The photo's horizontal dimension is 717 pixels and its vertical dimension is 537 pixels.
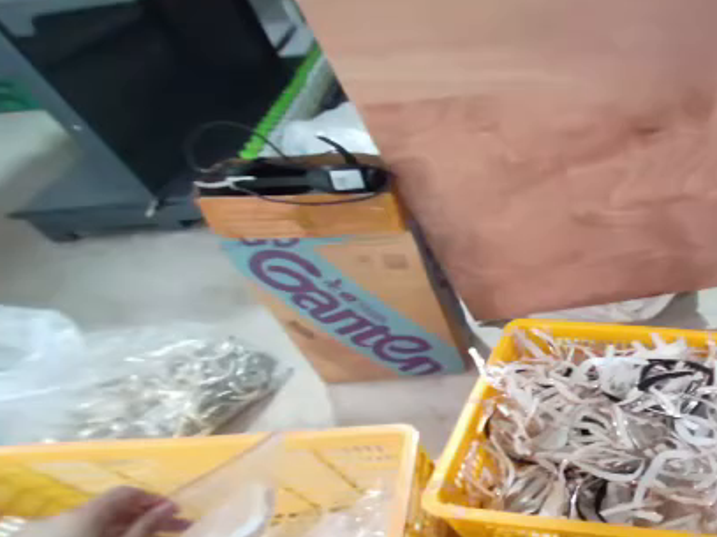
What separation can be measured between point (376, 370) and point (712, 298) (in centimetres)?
80.2

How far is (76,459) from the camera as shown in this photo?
0.96 metres

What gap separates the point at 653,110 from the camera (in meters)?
0.80

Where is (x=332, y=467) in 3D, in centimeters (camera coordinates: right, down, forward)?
(-4.6, 38.1, 84.3)

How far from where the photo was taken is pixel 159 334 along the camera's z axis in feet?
4.46

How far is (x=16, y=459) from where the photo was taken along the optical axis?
0.96 meters

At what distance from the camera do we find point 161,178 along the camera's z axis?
7.137ft

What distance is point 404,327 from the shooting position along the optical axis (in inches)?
41.93

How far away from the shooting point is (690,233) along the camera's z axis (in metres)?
0.94

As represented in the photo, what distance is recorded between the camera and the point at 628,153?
852 millimetres

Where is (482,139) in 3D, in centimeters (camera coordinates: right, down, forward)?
(18.2, -25.3, 88.7)

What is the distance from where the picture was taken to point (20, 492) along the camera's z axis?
100.6 centimetres

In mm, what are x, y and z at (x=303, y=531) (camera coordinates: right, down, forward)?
(-93, 521, 861)
